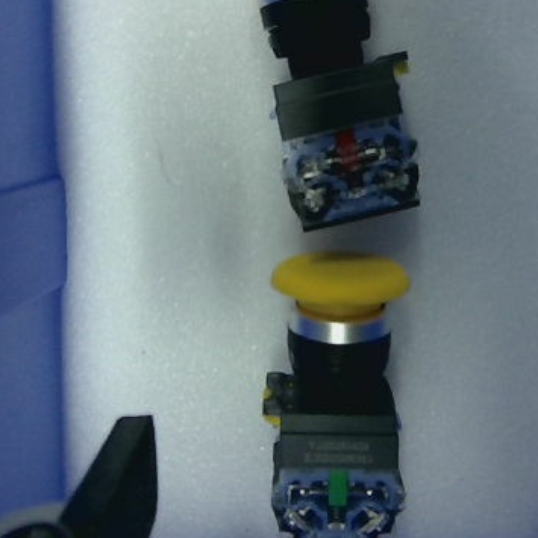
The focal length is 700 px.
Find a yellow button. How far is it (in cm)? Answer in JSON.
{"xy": [334, 284], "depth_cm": 18.8}
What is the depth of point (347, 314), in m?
0.191
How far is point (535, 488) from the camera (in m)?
0.223
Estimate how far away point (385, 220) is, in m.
0.216
